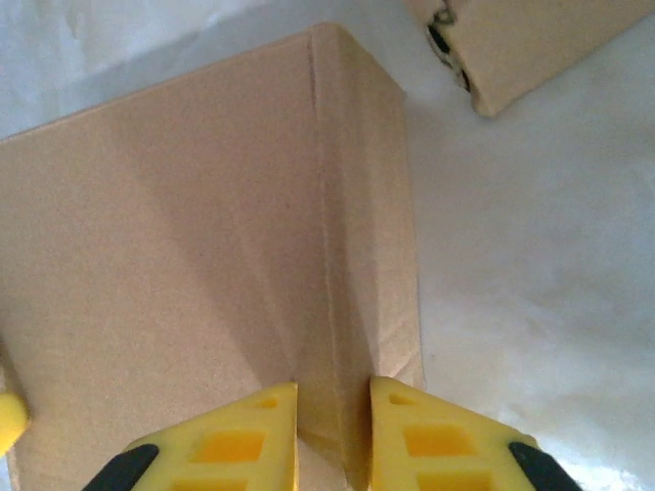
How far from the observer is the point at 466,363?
0.396 feet

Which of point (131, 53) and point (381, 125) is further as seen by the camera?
point (131, 53)

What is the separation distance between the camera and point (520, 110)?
10.7 cm

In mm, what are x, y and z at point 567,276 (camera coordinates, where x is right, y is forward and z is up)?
(64, 106, -7)

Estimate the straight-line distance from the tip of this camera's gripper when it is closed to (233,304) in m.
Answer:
0.033

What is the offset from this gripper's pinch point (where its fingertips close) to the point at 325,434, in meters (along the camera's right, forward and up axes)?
(-0.001, -0.006, -0.005)

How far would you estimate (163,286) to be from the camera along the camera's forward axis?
10.9cm

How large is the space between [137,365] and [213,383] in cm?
2.9

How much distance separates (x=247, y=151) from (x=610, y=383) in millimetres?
110

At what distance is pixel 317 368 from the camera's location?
0.088m

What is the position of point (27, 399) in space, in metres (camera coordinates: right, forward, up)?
(-0.111, 0.147, -0.055)

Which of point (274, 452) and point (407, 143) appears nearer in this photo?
point (274, 452)

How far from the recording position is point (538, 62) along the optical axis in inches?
3.62

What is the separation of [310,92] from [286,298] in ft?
0.146

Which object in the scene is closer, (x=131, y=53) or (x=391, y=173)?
(x=391, y=173)

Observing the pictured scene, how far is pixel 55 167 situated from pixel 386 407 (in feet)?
0.389

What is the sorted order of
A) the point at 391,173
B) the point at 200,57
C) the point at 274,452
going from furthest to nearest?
1. the point at 200,57
2. the point at 391,173
3. the point at 274,452

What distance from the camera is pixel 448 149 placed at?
117mm

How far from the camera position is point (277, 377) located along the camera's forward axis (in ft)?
0.309

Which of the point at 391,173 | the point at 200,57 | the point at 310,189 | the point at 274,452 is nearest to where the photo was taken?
the point at 274,452

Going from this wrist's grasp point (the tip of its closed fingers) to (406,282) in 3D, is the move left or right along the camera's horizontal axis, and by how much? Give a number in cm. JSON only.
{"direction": "right", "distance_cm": 2.2}

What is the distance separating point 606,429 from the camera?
106mm

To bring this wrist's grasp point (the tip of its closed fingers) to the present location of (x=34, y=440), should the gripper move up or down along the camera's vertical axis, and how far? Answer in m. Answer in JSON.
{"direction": "down", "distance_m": 0.035}

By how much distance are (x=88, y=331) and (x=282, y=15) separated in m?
0.122

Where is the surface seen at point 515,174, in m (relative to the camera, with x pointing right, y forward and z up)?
(0.051, 0.110, 0.021)

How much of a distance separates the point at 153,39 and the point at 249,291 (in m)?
0.130

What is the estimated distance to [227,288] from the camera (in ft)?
0.324
